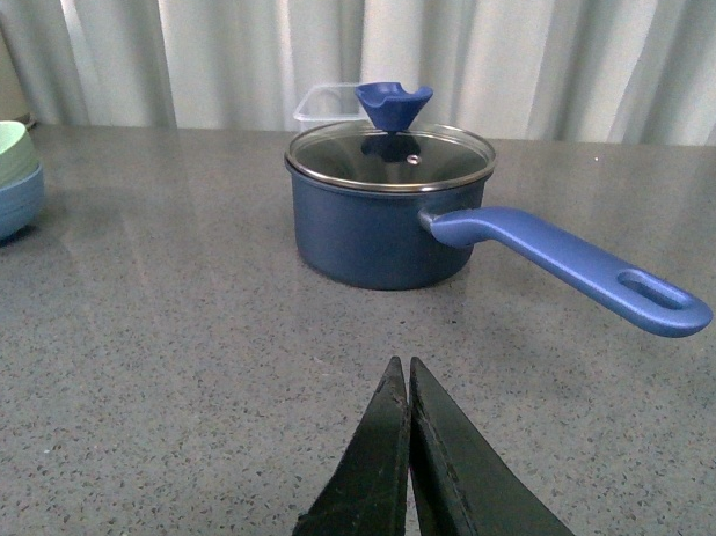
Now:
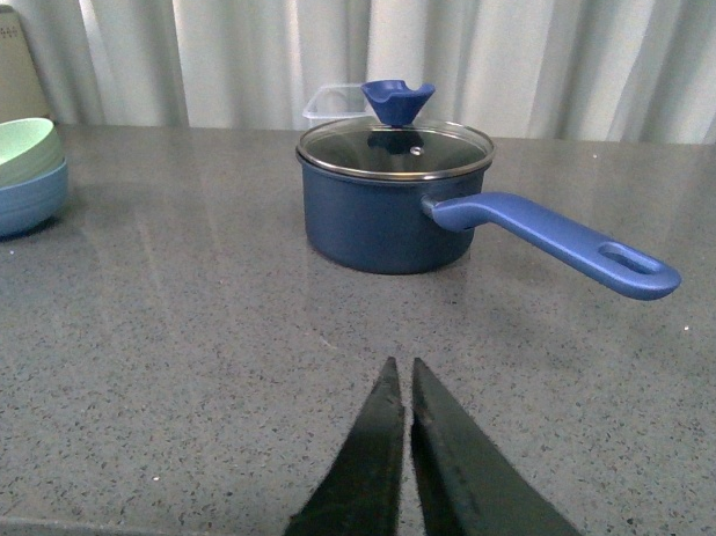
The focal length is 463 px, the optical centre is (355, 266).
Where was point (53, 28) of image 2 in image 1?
[33, 23]
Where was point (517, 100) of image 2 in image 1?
[515, 100]
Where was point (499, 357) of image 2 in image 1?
[503, 384]
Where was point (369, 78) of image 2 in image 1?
[363, 77]
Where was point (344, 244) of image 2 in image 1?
[336, 259]
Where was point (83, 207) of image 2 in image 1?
[62, 215]
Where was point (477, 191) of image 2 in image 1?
[478, 204]
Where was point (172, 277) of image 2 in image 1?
[152, 294]
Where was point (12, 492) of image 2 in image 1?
out of view
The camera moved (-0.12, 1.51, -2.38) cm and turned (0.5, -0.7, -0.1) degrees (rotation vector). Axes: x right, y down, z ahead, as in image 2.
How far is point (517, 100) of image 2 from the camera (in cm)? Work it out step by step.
Match in image 1: (515, 100)
Lens distortion: small
With the camera's turn undone = (515, 100) rotated by (-0.5, 0.7, 0.1) degrees = (521, 104)
Parallax in x = 521 - 517 = 4 px, too small to triangulate
Estimated depth ≈ 73.4 cm
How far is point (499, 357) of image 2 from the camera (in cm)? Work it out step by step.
Match in image 1: (503, 384)
Lens distortion: small
With the camera's turn undone = (503, 384) rotated by (-0.5, 0.7, 0.1) degrees = (509, 389)
Parallax in y = 389 - 357 = 32 px
Pixels from centre = 389 - 266 = 123 px
Depth = (focal length × move down - pixels from centre × move ahead) / parallax = (463 × 1.51 - 123 × (-2.38)) / 32 = (699.13 - (-292.74)) / 32 = 991.87 / 32 = 31.0 cm
